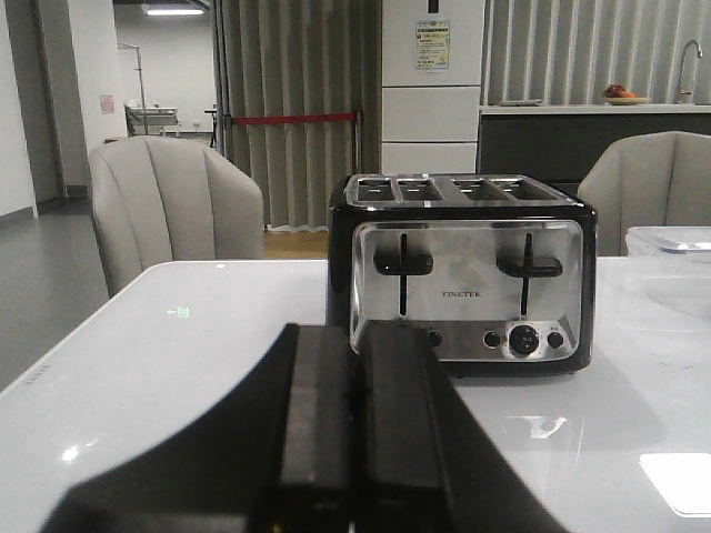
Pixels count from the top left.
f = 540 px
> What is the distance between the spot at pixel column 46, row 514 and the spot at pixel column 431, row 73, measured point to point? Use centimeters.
roughly 330.3 centimeters
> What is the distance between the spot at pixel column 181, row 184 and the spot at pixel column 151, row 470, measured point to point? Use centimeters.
roughly 158.0 centimeters
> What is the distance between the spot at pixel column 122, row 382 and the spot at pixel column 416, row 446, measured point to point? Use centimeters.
roughly 53.8 centimeters
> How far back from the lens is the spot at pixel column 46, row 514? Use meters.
0.370 meters.
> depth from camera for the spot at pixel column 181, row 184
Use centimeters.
That's 156.1 centimeters.
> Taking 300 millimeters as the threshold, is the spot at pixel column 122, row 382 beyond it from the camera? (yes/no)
Yes
